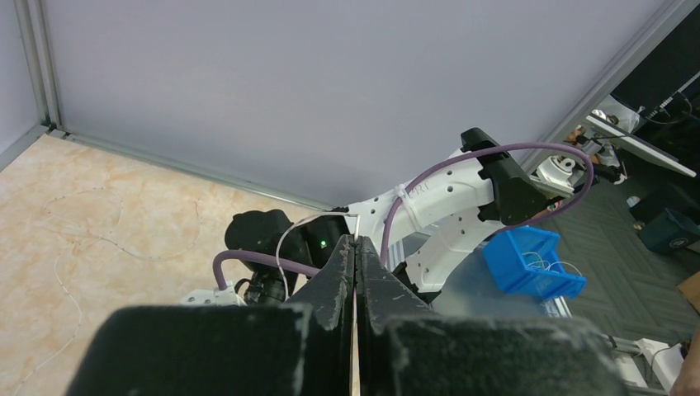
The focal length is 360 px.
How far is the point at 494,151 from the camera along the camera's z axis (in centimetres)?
42.2

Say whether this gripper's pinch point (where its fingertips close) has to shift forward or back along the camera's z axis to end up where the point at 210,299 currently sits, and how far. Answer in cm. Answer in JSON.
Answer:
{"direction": "forward", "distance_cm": 21.4}

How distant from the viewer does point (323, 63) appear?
69.4 cm

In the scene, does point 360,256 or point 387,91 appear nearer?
point 360,256

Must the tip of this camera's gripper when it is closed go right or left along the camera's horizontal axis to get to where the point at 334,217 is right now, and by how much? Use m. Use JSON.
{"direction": "left", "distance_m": 0.027}

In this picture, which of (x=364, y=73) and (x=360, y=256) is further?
(x=364, y=73)

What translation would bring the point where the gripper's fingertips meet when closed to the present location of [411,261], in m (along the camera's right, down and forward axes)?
(0.097, 0.093, 0.475)

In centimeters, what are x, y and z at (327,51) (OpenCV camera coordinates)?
(-5.4, -27.9, 67.8)

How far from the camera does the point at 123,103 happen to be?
0.742 metres

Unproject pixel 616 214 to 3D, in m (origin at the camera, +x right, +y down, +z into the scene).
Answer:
(2.673, 0.166, 3.624)

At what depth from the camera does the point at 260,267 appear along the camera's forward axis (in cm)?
41.4

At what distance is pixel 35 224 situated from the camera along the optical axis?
57.8cm

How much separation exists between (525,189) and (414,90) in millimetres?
388

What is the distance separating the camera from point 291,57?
68.5 cm

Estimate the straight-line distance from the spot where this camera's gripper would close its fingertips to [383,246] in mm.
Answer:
293

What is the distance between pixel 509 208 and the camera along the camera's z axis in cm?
44.1

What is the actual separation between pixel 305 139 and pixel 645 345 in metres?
0.999

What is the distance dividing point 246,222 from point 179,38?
1.500 feet

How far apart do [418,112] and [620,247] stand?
331.7cm

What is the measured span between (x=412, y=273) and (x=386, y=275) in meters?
0.538

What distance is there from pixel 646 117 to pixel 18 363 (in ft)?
4.052

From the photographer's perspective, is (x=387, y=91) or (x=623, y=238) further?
(x=623, y=238)

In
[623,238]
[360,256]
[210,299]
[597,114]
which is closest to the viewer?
[360,256]

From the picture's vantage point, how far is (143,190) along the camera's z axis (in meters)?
0.706

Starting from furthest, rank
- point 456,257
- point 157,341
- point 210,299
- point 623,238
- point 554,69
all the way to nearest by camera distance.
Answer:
point 623,238 > point 554,69 > point 456,257 > point 210,299 > point 157,341

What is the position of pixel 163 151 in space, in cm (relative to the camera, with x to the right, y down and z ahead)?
(-44.9, -10.9, 82.6)

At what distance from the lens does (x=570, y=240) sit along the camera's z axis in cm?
287.8
